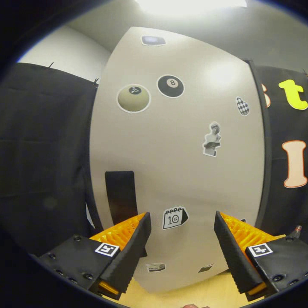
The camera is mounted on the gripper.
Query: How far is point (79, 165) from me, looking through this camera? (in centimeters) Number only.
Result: 95.8
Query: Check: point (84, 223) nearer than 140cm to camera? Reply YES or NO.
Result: YES
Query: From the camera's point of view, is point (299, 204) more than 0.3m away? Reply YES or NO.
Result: YES
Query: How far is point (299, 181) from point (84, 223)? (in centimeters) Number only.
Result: 145.3
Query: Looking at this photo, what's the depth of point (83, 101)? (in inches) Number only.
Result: 39.7
